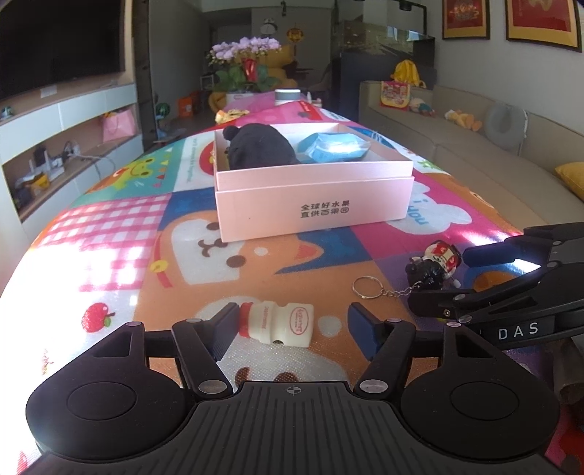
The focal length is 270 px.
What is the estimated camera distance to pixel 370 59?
196.3 cm

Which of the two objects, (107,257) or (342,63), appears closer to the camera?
(107,257)

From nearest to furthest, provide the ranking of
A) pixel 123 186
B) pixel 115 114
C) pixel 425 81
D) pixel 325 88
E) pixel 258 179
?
1. pixel 258 179
2. pixel 123 186
3. pixel 115 114
4. pixel 425 81
5. pixel 325 88

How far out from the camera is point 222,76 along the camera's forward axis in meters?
1.25

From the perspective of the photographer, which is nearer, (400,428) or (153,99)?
(400,428)

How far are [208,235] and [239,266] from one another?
6.0 centimetres

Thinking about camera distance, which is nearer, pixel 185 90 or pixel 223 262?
pixel 223 262

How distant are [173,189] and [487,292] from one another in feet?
1.21

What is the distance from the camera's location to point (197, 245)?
0.804 feet

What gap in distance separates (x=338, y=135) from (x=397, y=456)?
334mm

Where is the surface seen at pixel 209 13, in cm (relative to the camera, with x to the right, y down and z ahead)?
(-165.5, -451.6, 383.2)

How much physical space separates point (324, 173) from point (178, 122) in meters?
3.91

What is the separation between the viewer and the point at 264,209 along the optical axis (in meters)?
0.24

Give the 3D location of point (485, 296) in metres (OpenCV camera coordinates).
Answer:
(0.100, 0.029, 0.113)

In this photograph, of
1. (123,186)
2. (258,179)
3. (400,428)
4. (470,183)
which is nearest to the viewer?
(400,428)

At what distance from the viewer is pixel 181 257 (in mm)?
231

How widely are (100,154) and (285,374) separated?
7.168 ft

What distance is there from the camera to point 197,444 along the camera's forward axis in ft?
0.13

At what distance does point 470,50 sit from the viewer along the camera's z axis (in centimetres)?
147.8

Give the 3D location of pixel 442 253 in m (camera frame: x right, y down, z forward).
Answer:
(0.116, 0.009, 0.189)

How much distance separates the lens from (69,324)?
15.6cm

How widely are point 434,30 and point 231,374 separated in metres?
3.10

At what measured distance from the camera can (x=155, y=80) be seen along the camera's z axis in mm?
2739
